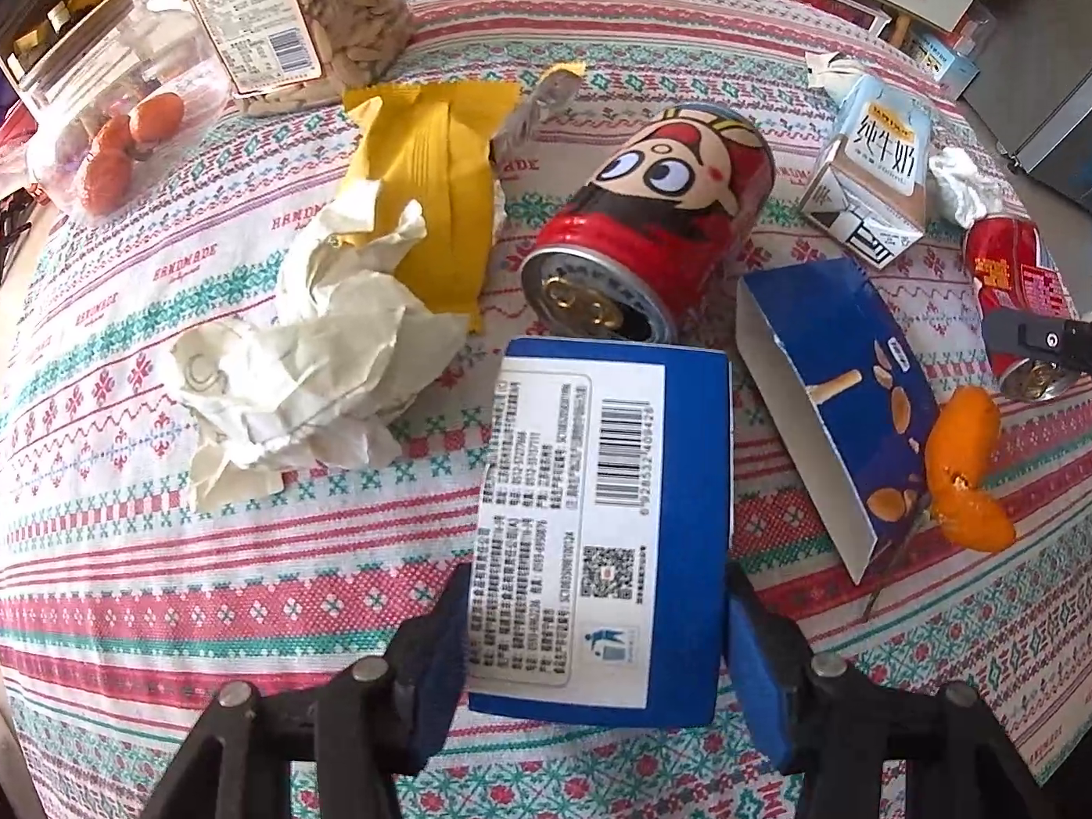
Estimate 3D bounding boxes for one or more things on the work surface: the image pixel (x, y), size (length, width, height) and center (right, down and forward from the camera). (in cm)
- crumpled white paper: [350, 347]; [10.7, 6.3, 4.9]; [-6.3, -1.0, 11.8] cm

